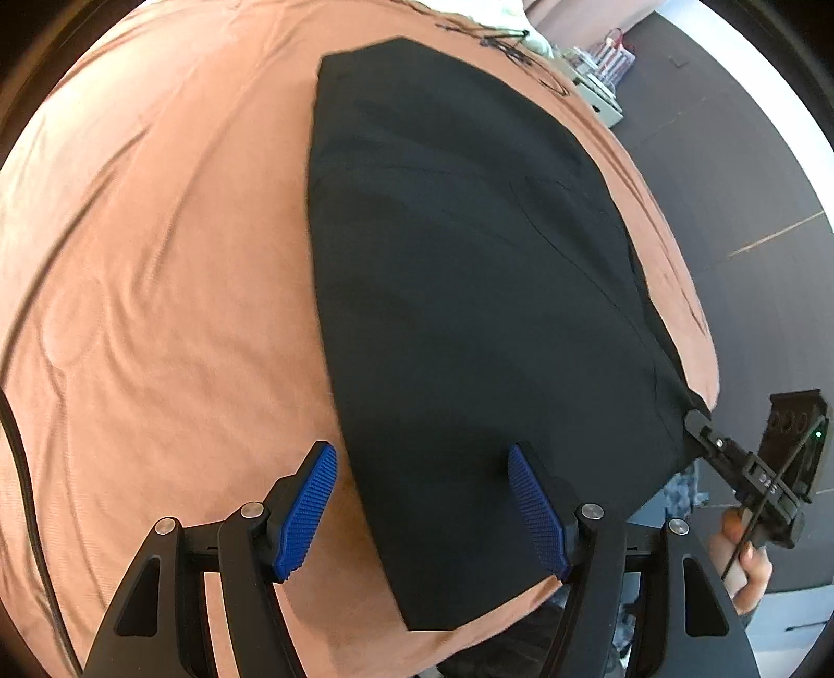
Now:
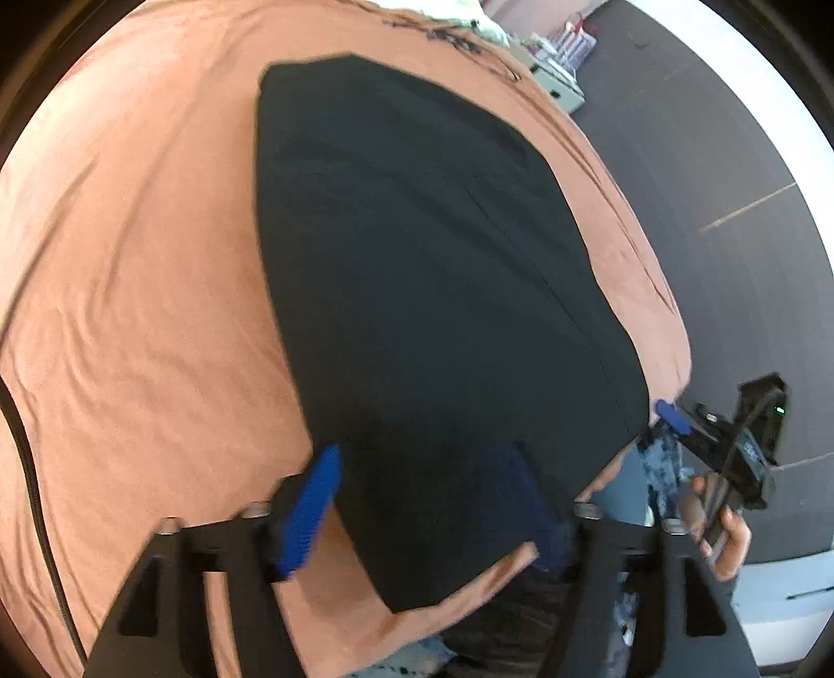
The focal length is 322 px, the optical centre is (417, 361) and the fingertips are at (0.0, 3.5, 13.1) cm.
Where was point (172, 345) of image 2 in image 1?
[236, 331]
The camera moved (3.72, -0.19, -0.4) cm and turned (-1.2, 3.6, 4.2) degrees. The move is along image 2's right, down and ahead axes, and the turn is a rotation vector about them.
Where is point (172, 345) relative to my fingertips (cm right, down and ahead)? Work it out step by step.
In image 1: (236, 331)
Lens distortion: too large to triangulate
Estimated depth ≈ 14.2 cm
Right of the camera ≈ -13.8 cm
Down from the camera ≈ -0.9 cm
Offset = (right, down, depth) - fingertips = (-13.8, -0.9, 14.2) - (0.0, 3.5, 13.1) = (-13.8, -4.4, 1.1) cm
Between the fingers? no
